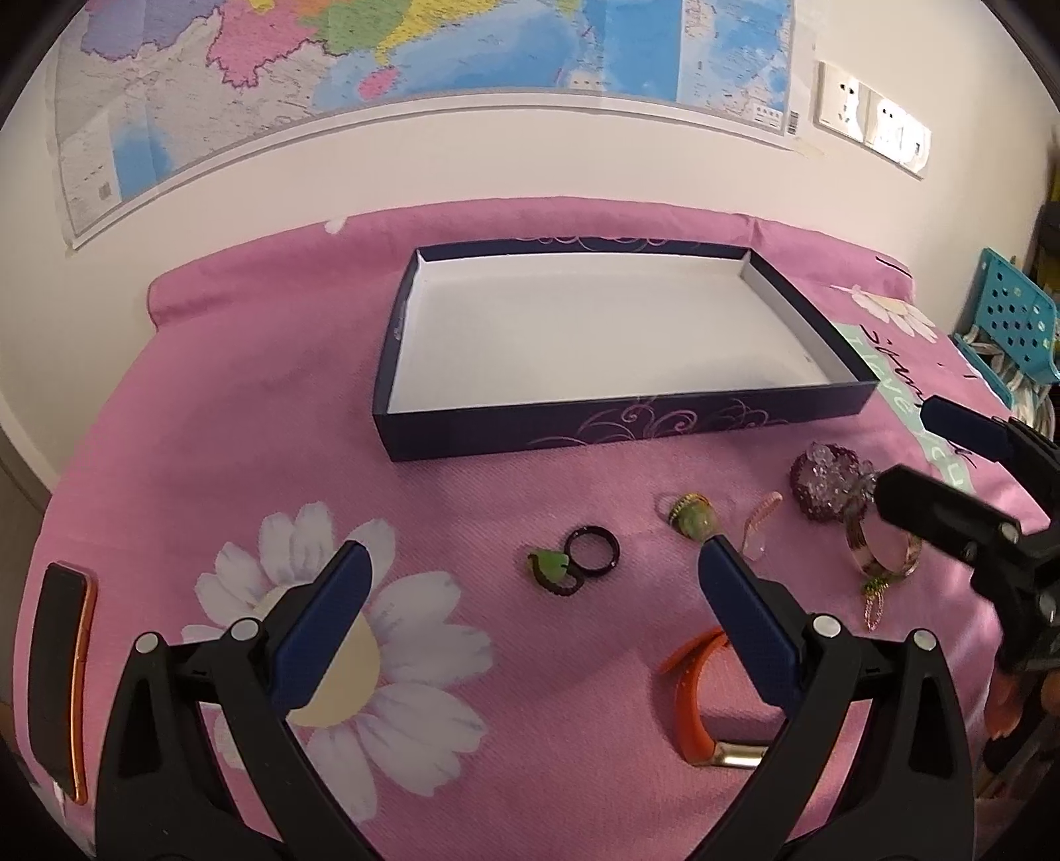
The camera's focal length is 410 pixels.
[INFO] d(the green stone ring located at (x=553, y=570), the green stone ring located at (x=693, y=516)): 6.2 cm.
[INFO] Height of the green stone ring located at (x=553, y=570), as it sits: 1.6 cm.
